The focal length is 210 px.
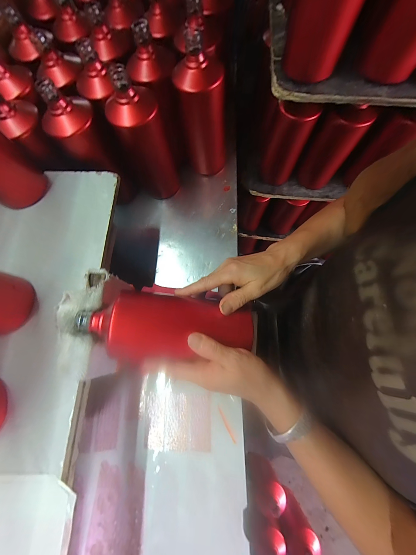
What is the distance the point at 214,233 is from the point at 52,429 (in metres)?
0.378

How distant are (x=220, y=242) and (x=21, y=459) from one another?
409mm

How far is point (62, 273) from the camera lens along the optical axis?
11.81 inches

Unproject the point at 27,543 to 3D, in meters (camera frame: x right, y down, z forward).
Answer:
(-0.187, 0.275, 0.214)

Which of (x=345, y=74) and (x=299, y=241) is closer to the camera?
(x=299, y=241)

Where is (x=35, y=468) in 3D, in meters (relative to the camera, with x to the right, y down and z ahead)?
(-0.191, 0.212, 0.229)

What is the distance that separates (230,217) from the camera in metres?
0.429

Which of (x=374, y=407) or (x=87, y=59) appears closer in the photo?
(x=374, y=407)

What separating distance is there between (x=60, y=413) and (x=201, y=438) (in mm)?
201

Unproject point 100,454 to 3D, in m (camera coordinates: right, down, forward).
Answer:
(-0.165, 0.272, 0.317)

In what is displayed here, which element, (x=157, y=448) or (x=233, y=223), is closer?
(x=157, y=448)

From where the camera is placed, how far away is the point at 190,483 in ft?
0.994

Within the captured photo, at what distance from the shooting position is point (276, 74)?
33.6cm

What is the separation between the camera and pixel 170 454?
1.033 feet

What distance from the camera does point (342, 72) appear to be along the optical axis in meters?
0.332

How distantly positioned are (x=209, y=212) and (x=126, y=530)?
53.4cm

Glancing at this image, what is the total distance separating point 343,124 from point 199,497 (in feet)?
2.202

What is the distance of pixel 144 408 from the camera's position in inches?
13.50

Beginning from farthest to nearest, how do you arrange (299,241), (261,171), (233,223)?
1. (261,171)
2. (233,223)
3. (299,241)

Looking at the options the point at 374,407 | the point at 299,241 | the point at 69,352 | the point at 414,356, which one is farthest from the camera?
the point at 299,241

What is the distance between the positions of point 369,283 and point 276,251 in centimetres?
11.1

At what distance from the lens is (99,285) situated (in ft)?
0.826

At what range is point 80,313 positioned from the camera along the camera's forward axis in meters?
0.244
